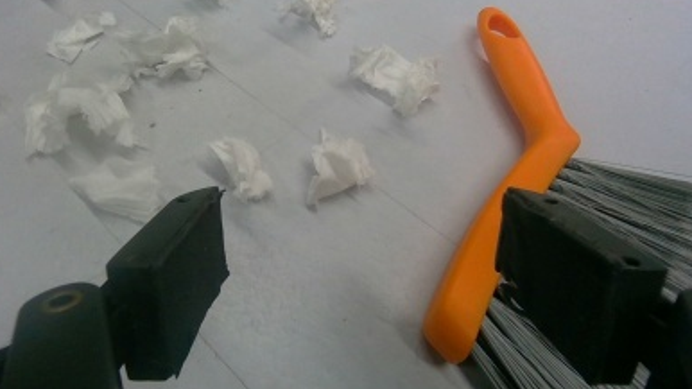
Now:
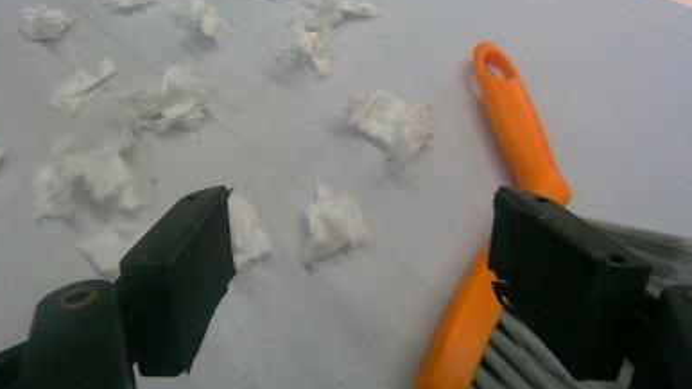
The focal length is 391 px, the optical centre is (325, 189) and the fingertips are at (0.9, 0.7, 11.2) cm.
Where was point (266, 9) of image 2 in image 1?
out of view
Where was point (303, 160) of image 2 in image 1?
[307, 109]
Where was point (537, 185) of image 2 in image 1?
[545, 133]
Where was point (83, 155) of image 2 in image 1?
[80, 89]
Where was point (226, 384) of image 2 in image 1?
[224, 318]
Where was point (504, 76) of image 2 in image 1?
[509, 35]
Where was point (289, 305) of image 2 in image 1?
[291, 244]
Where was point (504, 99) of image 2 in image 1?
[510, 55]
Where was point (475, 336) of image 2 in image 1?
[478, 291]
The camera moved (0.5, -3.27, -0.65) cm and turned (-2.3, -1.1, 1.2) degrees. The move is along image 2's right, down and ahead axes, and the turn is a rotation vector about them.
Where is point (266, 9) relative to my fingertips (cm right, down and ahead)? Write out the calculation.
Same point in image 1: out of view, so can't triangulate
Estimated depth: about 27.0 cm
Right of the camera = (x - centre x) * depth / focal length = (266 - 325) * 27.0 / 391 = -4.1 cm
Down from the camera = (y - centre y) * depth / focal length = (9 - 189) * 27.0 / 391 = -12.4 cm
From the fingertips = (right, down, depth) - fingertips = (-4.1, -12.4, 27.0) - (0.9, 0.7, 11.2) = (-5.0, -13.1, 15.8) cm
Would closing now pinch that exact spot? no
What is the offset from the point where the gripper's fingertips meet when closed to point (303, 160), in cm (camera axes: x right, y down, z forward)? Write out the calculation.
Same point in image 1: (307, 109)
Lens distortion: small
Without the rotation = (307, 109) rotated by (2.3, 1.1, -1.2) degrees = (313, 93)
Parallax in y = 93 - 160 = -67 px
Pixels from centre = 93 - 189 = -96 px
Depth = (focal length * move down - pixels from centre * move ahead) / parallax = (391 * (-3.27) - (-96) * (-0.65)) / (-67) = (-1278.57 - 62.4) / (-67) = -1340.97 / (-67) = 20.0 cm
Right of the camera = (x - centre x) * depth / focal length = (303 - 325) * 20.0 / 391 = -1.1 cm
Down from the camera = (y - centre y) * depth / focal length = (160 - 189) * 20.0 / 391 = -1.5 cm
From the fingertips = (right, down, depth) - fingertips = (-1.1, -1.5, 20.0) - (0.9, 0.7, 11.2) = (-2.0, -2.2, 8.8) cm
Would closing now pinch that exact spot? no
